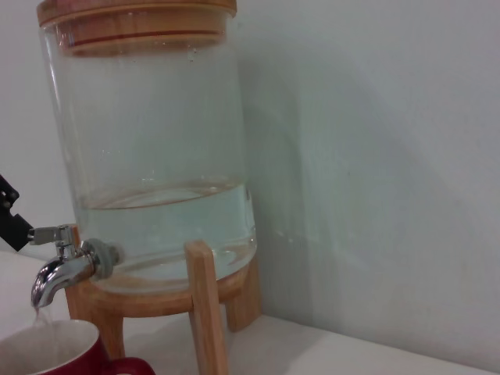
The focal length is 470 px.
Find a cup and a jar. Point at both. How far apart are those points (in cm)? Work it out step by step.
Cup: at (63, 347), depth ≈ 36.4 cm
Jar: at (143, 74), depth ≈ 33.3 cm
Difference across the image ≈ 21.2 cm
Depth difference = 36.4 - 33.3 = 3.1 cm
Straight-line distance = √(difference across the image² + depth difference²) = √(21.2² + 3.1²) = 21.4 cm
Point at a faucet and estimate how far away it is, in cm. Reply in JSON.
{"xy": [75, 265], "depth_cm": 35.0}
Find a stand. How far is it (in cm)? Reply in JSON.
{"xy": [94, 305], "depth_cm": 37.0}
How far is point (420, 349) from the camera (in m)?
0.44
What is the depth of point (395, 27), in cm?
38.3
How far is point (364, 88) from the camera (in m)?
0.41
